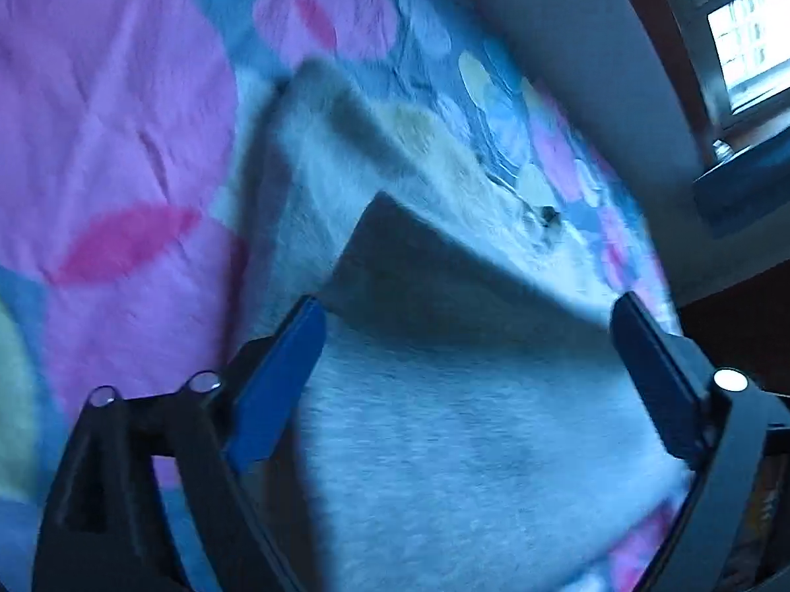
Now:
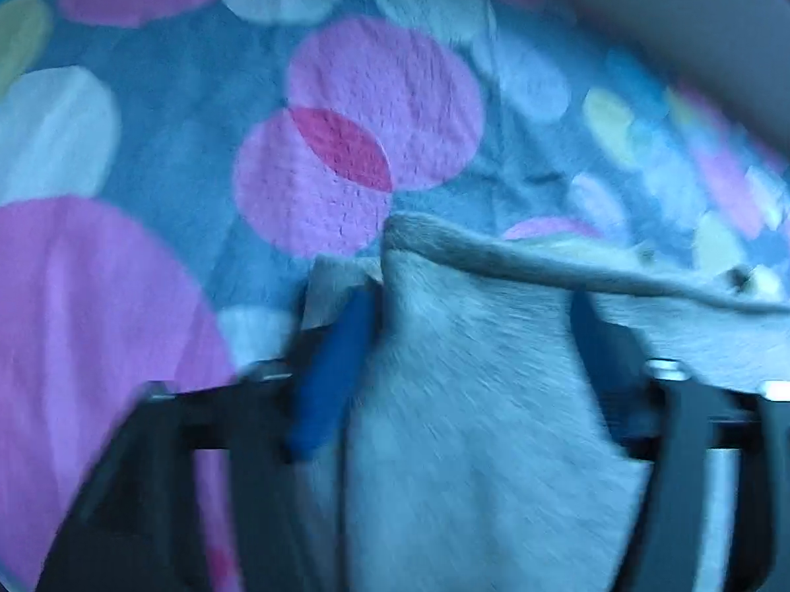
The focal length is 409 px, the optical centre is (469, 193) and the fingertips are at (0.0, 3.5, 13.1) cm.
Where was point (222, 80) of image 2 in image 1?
out of view
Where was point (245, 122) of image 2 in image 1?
out of view
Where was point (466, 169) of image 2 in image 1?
[378, 61]
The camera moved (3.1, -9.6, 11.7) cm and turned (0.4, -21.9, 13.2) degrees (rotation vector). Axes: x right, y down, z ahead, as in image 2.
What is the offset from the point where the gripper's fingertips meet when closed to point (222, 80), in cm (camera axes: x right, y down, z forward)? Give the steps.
In image 1: out of view, so can't triangulate
Depth ≈ 18.8 cm
Right of the camera ≈ -13.5 cm
Down from the camera ≈ -6.2 cm
From the fingertips = (right, down, depth) - fingertips = (-13.5, -6.2, 18.8) - (0.0, 3.5, 13.1) = (-13.5, -9.7, 5.7) cm
If I closed now, would that point be between the fingertips? no
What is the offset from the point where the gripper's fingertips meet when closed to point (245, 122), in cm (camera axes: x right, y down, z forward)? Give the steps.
In image 1: out of view, so can't triangulate
Depth ≈ 18.4 cm
Right of the camera ≈ -11.4 cm
Down from the camera ≈ -3.6 cm
From the fingertips = (right, down, depth) - fingertips = (-11.4, -3.6, 18.4) - (0.0, 3.5, 13.1) = (-11.4, -7.1, 5.3) cm
If I closed now, would that point be between the fingertips? no
